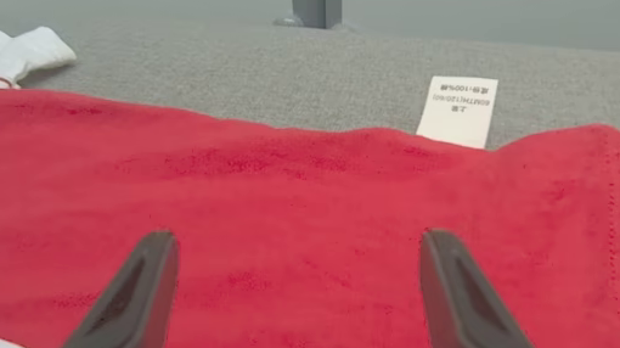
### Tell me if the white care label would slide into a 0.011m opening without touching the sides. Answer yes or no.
No

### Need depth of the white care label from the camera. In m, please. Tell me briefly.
The white care label sits about 0.223m away.

